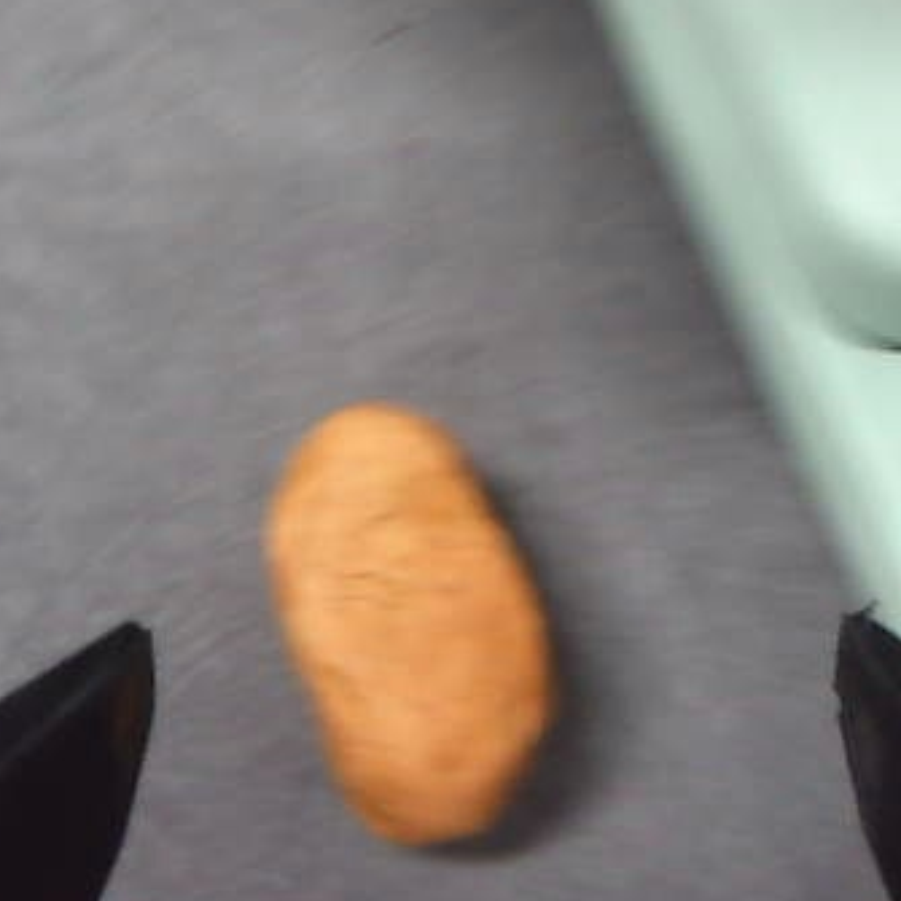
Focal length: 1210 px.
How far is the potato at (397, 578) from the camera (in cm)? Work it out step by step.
True size ≈ 9.2 cm
Edge pixels: (338, 413), (487, 828)
Apparent size = √((487 − 338)² + (828 − 413)²) = 441 px
Distance from the camera = focal length × true size / apparent size = 1210 × 9.2 / 441 = 25.2 cm
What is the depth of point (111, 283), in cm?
31.8
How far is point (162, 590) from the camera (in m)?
0.285
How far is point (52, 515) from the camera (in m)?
0.290
